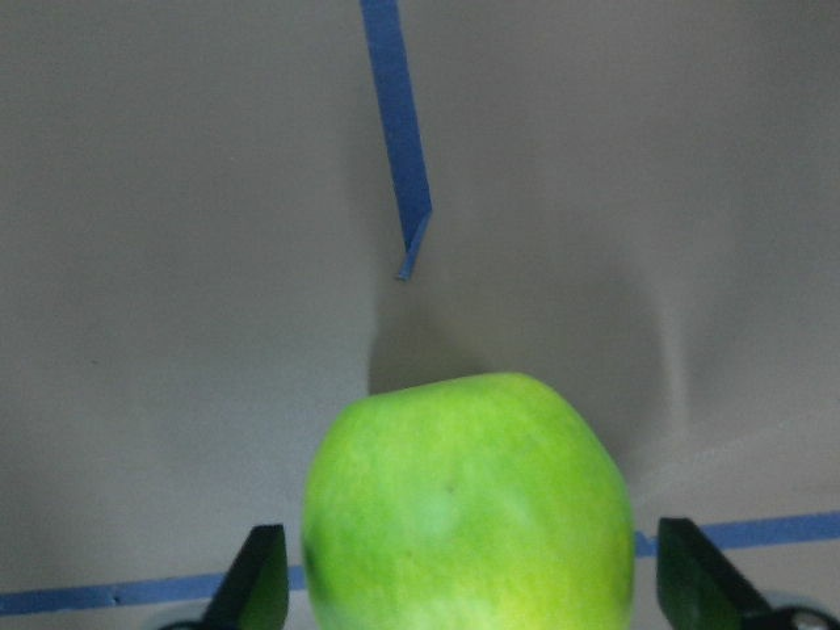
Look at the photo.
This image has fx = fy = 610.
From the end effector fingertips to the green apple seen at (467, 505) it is 0.033 metres.
